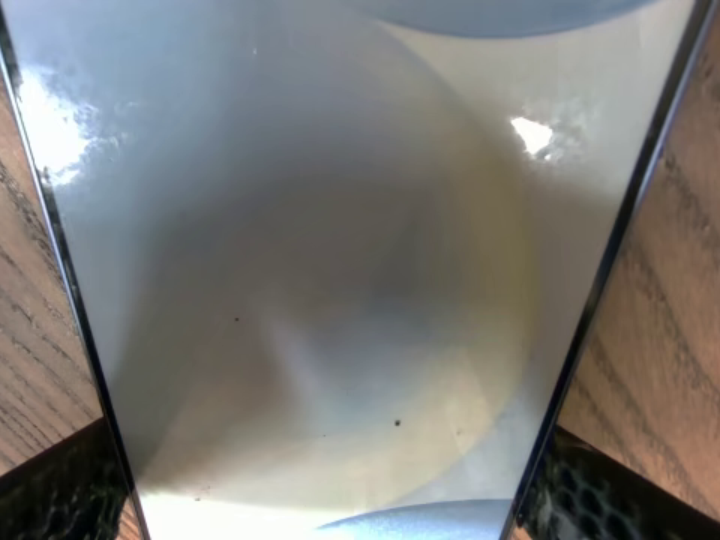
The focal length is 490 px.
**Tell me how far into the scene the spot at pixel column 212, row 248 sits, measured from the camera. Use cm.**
It's roughly 6.7 cm from the lens.

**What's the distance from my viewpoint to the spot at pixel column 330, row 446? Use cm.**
Roughly 8.3 cm.

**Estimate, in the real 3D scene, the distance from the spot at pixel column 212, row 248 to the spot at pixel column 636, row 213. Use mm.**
They're about 62 mm apart.

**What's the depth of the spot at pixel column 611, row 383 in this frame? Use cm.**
Depth: 9.0 cm.

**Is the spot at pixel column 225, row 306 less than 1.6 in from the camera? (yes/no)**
No.

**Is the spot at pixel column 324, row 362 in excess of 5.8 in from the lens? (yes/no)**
No.

